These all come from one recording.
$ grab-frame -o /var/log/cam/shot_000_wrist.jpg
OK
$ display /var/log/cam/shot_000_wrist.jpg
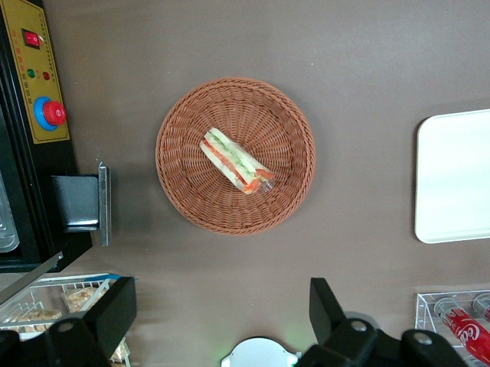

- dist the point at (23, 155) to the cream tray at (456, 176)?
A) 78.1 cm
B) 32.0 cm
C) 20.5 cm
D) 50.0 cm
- A
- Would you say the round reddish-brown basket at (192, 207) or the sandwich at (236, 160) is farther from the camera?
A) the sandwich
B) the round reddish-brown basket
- B
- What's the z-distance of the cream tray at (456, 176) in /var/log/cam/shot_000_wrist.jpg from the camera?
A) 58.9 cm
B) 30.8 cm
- A
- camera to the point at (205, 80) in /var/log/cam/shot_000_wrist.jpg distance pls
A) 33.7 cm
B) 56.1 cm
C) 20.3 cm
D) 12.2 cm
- B
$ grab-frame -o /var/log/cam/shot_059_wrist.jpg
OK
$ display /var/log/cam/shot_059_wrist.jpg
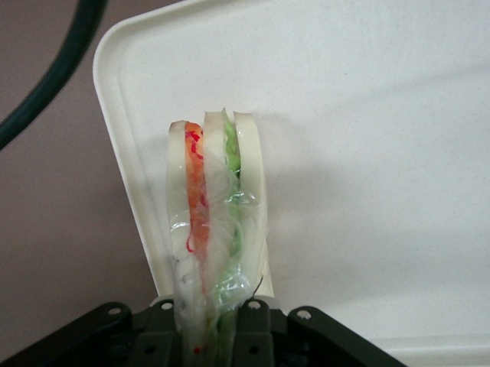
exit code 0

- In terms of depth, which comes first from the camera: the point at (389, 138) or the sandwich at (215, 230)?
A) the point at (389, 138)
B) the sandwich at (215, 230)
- B
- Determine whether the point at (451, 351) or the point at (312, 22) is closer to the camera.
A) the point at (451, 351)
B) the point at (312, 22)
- B
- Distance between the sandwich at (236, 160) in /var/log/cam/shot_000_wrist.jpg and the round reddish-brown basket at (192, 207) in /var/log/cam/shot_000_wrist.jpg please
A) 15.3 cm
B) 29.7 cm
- A
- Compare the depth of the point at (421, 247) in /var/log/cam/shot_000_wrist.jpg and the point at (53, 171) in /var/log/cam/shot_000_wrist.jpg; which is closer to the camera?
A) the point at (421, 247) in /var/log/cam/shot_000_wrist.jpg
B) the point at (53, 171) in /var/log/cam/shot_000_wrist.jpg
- B
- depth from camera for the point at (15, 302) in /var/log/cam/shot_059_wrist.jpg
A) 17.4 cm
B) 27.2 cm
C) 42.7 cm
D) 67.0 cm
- B
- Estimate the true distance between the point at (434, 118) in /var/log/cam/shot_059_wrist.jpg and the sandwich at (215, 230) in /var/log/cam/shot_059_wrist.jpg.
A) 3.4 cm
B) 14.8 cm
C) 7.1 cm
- B
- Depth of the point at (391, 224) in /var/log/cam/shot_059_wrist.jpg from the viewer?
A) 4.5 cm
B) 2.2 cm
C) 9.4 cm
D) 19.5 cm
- D
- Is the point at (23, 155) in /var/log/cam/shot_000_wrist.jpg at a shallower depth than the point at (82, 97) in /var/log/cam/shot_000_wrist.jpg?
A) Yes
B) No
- A
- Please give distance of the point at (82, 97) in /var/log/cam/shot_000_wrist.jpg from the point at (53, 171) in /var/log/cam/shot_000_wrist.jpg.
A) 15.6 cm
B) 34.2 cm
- A
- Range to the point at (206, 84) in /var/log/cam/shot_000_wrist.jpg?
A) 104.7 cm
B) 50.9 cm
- B
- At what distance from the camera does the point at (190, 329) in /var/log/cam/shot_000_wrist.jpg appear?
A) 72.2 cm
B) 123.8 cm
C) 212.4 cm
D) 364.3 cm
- A
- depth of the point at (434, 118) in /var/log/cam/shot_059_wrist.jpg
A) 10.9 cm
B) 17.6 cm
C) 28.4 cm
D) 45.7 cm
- B
